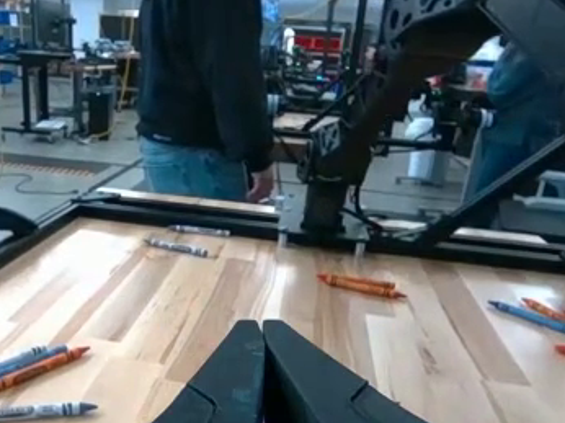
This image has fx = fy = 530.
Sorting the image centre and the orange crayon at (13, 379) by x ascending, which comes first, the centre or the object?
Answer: The object.
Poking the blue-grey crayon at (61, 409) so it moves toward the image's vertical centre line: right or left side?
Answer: Left.
